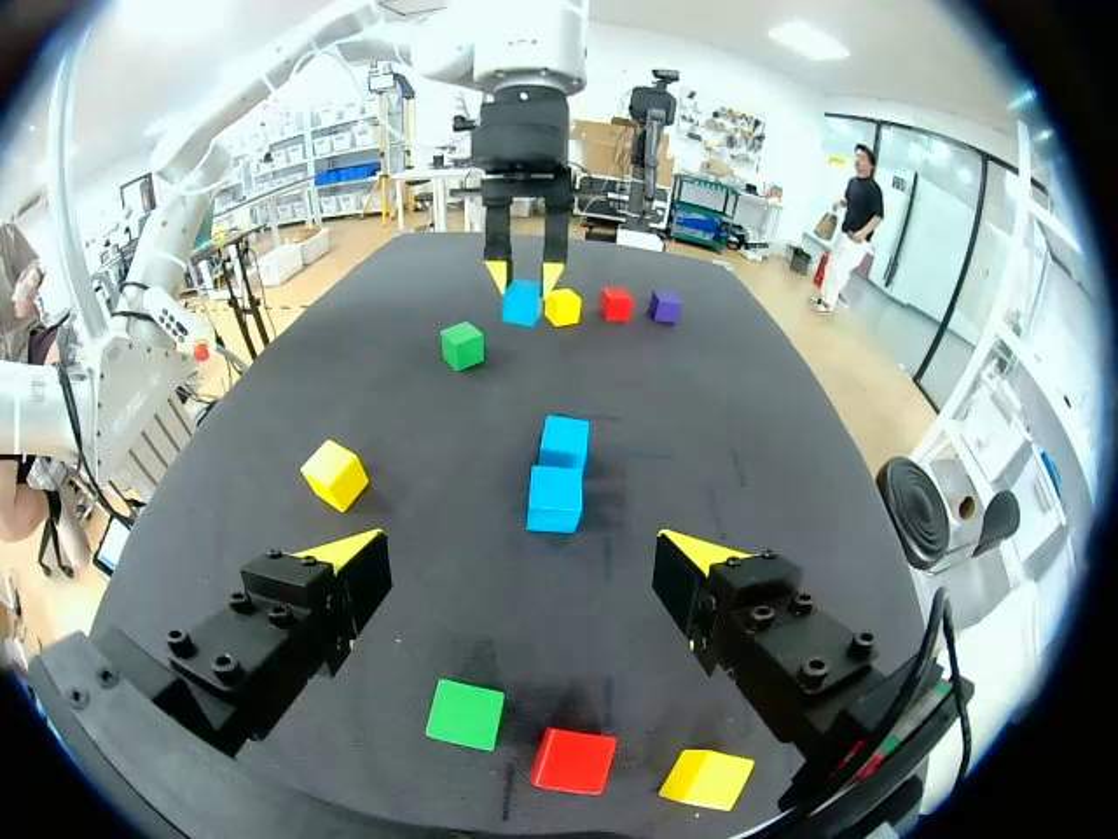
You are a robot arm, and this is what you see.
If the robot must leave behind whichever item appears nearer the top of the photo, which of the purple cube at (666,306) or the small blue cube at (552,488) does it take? the small blue cube
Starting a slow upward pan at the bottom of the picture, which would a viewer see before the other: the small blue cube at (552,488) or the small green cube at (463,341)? the small blue cube
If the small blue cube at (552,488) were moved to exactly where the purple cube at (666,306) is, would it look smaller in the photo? yes
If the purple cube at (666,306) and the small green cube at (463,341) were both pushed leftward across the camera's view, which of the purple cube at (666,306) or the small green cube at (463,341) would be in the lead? the small green cube
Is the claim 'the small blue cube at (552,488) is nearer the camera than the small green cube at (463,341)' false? no
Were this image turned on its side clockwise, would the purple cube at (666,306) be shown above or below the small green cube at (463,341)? below
